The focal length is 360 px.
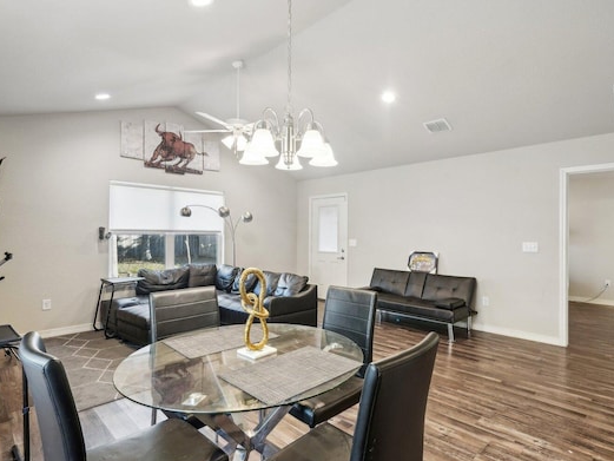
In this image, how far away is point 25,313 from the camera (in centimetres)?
461

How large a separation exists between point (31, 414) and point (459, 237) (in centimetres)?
505

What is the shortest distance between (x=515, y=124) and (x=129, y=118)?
5.25 m

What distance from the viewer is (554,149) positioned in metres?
4.25

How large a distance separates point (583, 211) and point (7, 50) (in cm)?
904

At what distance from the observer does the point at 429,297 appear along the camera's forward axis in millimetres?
5040

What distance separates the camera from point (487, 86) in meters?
3.63

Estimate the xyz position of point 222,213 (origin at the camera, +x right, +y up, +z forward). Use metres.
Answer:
(-1.39, 0.27, 6.03)

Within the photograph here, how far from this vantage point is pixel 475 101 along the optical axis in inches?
154

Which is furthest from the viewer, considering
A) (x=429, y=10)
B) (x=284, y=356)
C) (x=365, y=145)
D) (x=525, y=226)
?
(x=365, y=145)

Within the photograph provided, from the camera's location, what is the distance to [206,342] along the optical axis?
202cm

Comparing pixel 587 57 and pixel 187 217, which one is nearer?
pixel 587 57

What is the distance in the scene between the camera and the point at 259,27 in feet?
11.0

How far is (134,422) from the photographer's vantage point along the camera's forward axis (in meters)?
2.57

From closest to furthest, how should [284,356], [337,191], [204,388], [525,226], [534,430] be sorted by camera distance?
[204,388] → [284,356] → [534,430] → [525,226] → [337,191]

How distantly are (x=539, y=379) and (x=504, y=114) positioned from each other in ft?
9.20

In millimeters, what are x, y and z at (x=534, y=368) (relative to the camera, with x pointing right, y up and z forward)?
(2278, -1378, 3458)

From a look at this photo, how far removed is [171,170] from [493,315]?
5.31 m

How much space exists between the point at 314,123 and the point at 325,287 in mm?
5297

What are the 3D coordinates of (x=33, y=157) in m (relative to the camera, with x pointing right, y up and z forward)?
(-3.40, 0.91, 4.67)

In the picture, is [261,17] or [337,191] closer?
[261,17]

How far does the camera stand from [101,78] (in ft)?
12.6

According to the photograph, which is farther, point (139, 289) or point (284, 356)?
point (139, 289)
